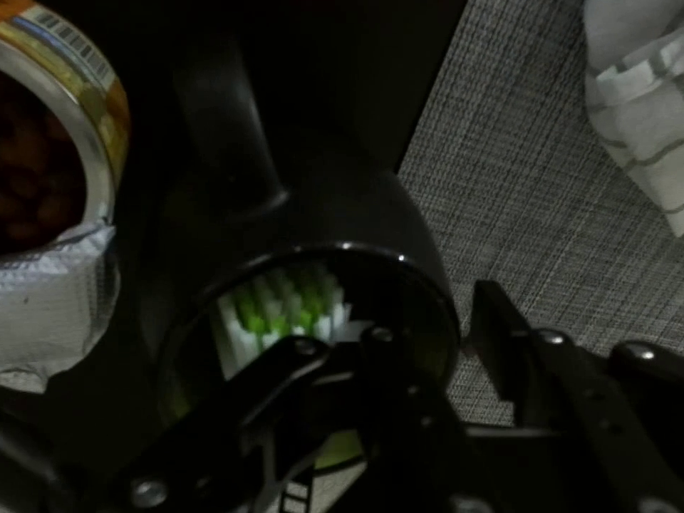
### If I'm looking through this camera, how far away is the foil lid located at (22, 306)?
0.145 meters

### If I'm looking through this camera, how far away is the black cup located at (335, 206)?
0.145 meters

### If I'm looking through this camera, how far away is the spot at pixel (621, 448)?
0.082 meters

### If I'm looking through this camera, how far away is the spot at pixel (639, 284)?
0.315 meters

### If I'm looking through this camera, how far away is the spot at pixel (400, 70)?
0.214 meters

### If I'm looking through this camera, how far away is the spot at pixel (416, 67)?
0.214 meters

